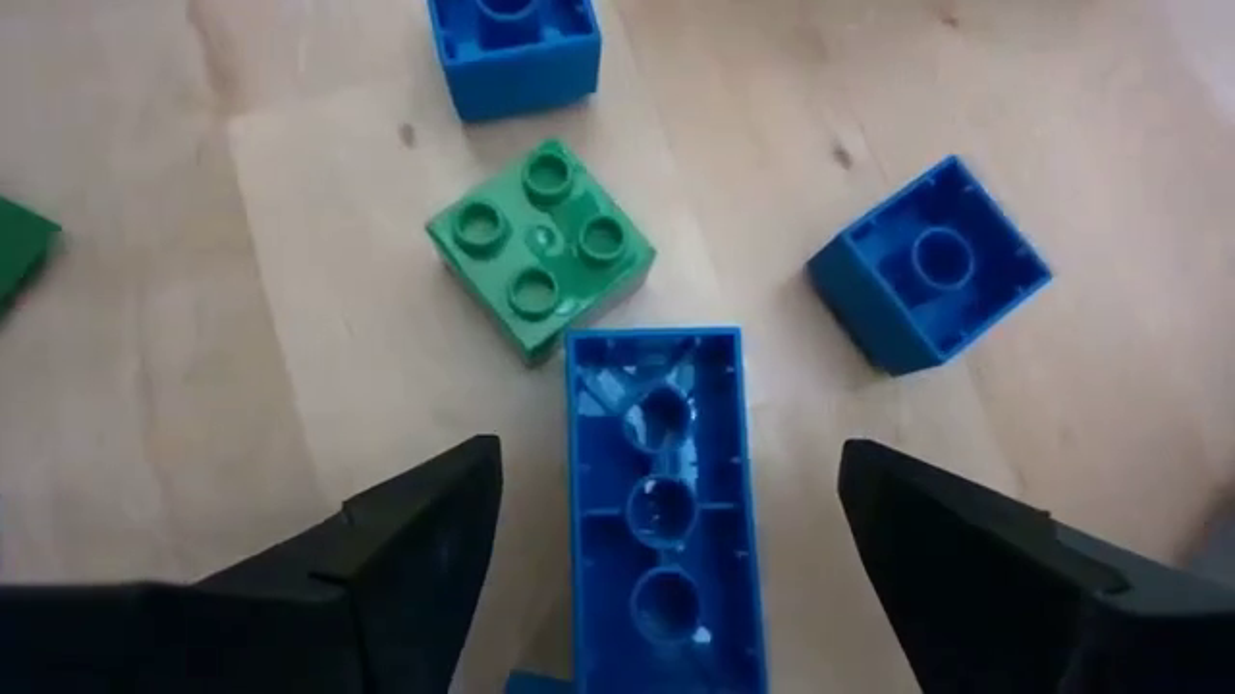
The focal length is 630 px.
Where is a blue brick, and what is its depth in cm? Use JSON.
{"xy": [516, 45], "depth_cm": 11.7}
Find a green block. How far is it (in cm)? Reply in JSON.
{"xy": [547, 251], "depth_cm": 10.8}
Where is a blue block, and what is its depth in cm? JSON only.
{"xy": [662, 509], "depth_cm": 9.8}
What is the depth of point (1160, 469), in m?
0.12
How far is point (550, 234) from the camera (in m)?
0.11
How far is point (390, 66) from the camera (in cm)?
12.6
